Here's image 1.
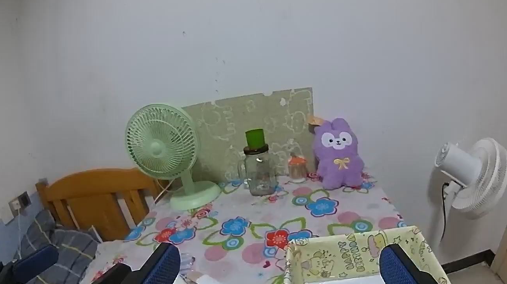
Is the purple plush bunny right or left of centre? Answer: right
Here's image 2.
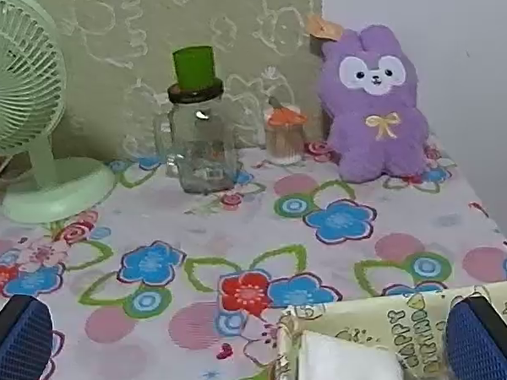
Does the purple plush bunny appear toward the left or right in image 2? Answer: right
